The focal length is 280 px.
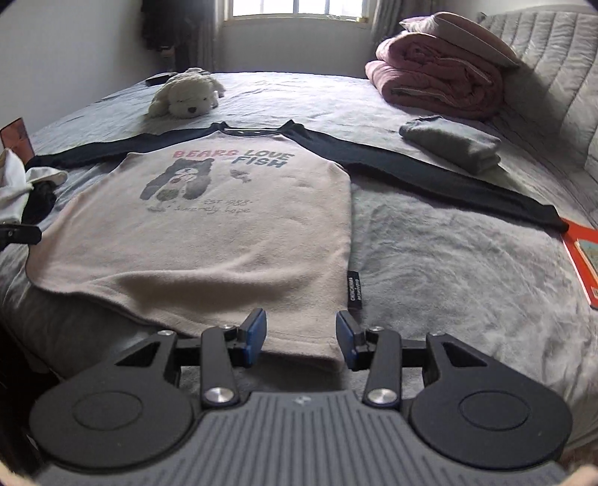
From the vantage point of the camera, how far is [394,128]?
23.38 inches

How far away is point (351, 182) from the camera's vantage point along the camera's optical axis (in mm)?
362

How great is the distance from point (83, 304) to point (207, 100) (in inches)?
24.54

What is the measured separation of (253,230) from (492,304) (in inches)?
9.65

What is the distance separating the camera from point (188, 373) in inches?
5.80

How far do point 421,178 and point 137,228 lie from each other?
0.40 m

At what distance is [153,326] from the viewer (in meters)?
0.18

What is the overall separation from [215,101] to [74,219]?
571mm

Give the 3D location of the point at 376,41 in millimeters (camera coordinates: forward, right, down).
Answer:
(1822, 639, -1758)

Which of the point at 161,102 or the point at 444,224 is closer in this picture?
the point at 444,224

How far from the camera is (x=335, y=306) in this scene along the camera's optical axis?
206 millimetres

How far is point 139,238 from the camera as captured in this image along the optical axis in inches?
10.22

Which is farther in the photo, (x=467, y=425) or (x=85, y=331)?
(x=85, y=331)

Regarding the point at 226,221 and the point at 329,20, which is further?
the point at 329,20

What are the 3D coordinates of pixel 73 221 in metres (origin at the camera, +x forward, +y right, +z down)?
(0.271, -0.296, -0.035)

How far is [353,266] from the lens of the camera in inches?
9.78

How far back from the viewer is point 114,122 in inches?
25.22

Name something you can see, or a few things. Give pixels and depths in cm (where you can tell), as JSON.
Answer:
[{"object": "bright window", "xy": [299, 7]}, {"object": "walls", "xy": [75, 56]}, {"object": "wide bed", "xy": [429, 239], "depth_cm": 28.3}]
